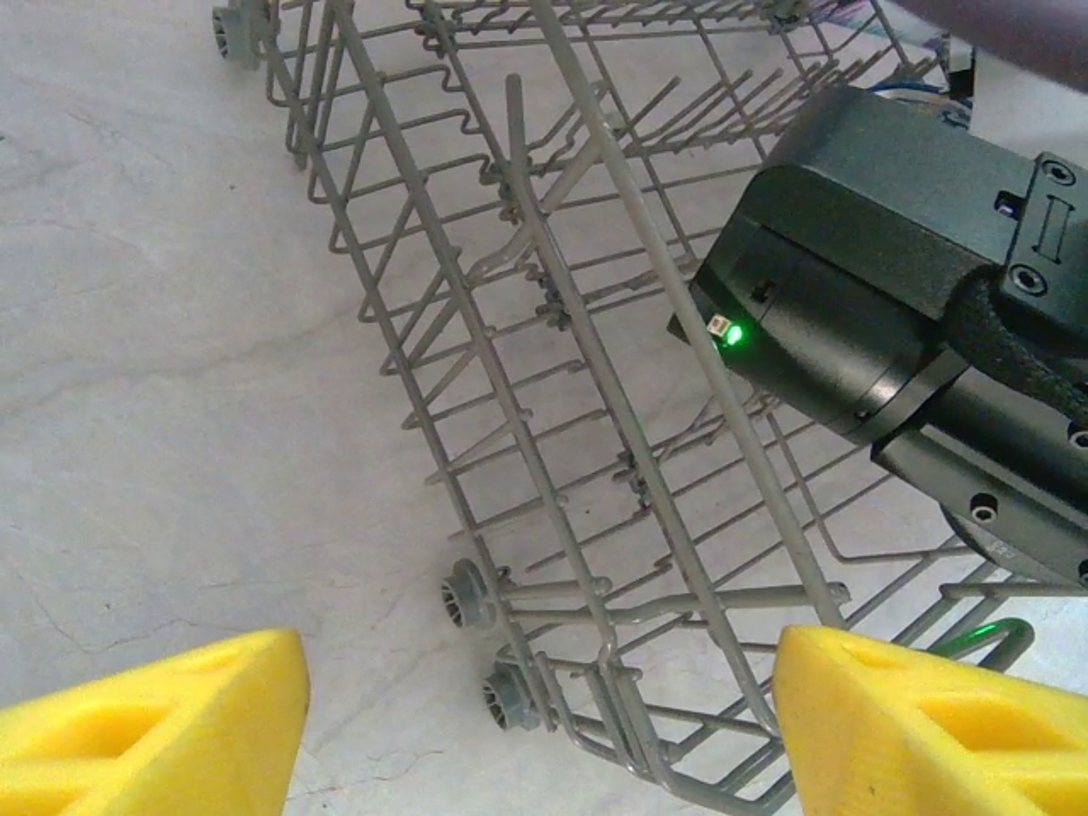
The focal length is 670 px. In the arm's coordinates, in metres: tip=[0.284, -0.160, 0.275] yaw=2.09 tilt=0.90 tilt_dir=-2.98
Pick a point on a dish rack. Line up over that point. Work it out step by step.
Dish rack: at (527, 208)
Spot straight below the gripper: (312, 667)
Gap right in the image: about 0.018 m
Gap up in the image: about 0.116 m
Image right, in the arm's axes = (cos(yaw), sin(yaw)) = (cos(2.09), sin(2.09)) = (-0.496, 0.868)
Image up, in the arm's axes = (-sin(yaw), cos(yaw)) = (-0.868, -0.496)
Move = gap right * image right + gap up * image up = 0.018 * (-0.496, 0.868) + 0.116 * (-0.868, -0.496) = (-0.110, -0.042) m
Goal = tip + move = (0.284, -0.160) + (-0.110, -0.042) = (0.174, -0.202) m
Distance to move = sqrt((-0.110)^2 + (-0.042)^2) = 0.118 m
Lined up before moving (within 0.02 m)? 0.118 >= 0.02, so no
